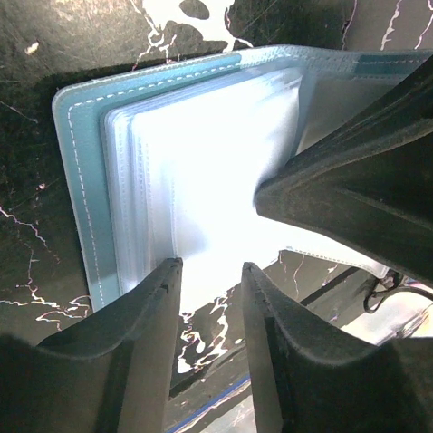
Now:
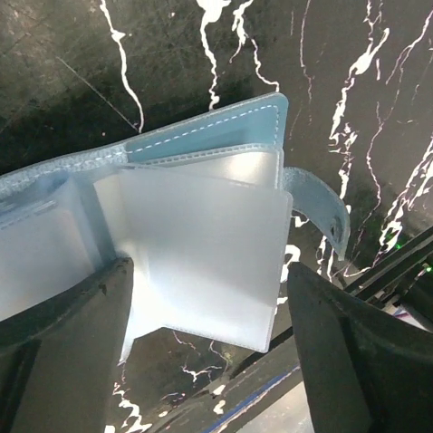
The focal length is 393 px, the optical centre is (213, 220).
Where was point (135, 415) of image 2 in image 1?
[221, 336]
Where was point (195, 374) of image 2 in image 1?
hidden
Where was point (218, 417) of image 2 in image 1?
hidden
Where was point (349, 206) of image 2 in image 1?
hidden
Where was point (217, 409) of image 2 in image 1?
hidden
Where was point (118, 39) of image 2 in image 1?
out of view
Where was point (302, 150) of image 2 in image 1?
hidden
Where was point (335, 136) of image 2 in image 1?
out of view
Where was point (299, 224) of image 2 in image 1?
hidden
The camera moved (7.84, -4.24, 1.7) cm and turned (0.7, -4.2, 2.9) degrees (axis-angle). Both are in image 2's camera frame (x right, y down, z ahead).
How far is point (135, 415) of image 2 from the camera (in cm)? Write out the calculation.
In image 1: (221, 336)
Lens distortion: small
With the camera's turn undone = (221, 336) rotated by (-0.7, 4.2, -2.9) degrees = (256, 341)
Parallax in x = 256 − 135 = 121 px
Pixels from centre = 256 − 213 = 43 px
Depth = (focal length × move right − pixels from centre × move ahead) ÷ parallax = (393 × 7.84 − 43 × 1.7) ÷ 121 = (3081.12 − 73.1) ÷ 121 = 3008.02 ÷ 121 = 24.9 cm
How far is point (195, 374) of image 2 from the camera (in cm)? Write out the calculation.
In image 1: hidden, so can't triangulate
Depth by eye ≈ 25.9 cm
